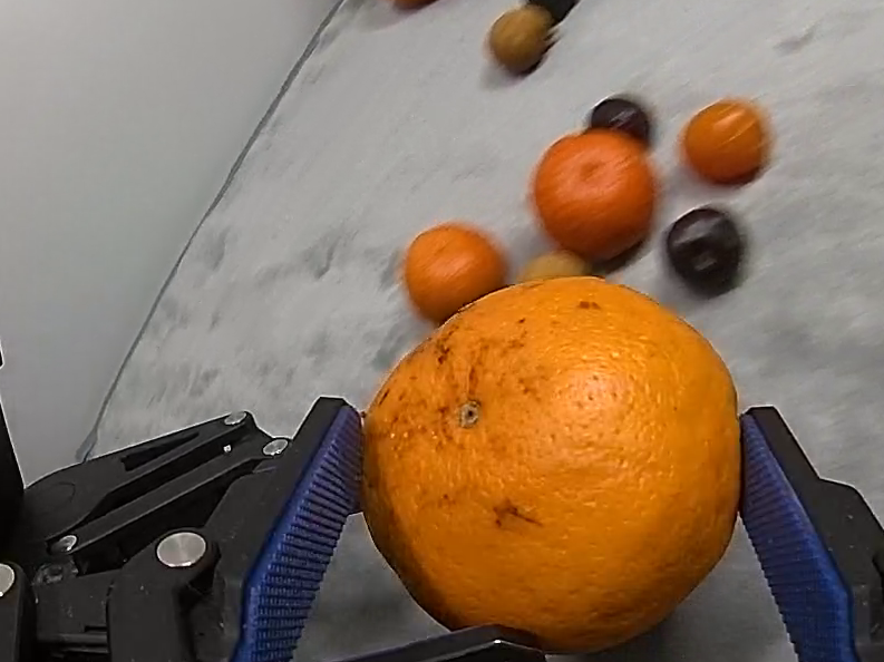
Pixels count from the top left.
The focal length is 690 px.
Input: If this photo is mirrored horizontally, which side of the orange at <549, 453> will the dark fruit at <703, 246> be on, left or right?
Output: left
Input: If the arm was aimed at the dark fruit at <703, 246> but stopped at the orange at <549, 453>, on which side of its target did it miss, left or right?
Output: left
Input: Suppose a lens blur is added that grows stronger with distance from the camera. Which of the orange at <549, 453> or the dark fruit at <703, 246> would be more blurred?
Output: the dark fruit
